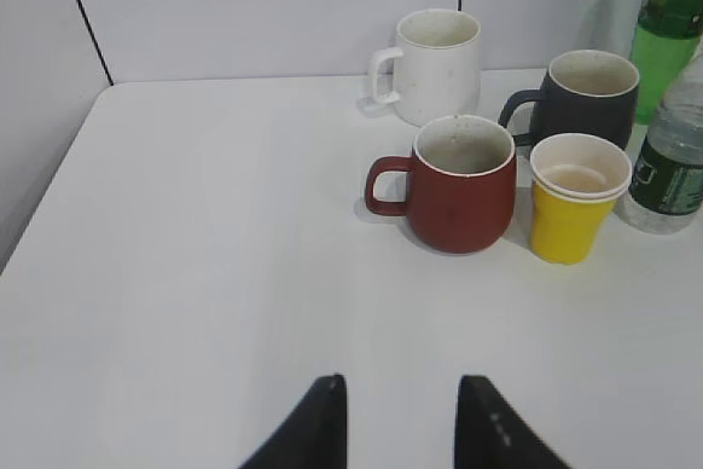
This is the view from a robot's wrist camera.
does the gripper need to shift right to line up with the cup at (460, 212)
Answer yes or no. yes
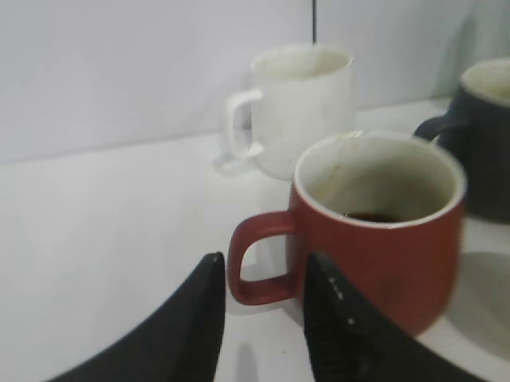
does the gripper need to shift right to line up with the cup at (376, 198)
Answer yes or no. yes
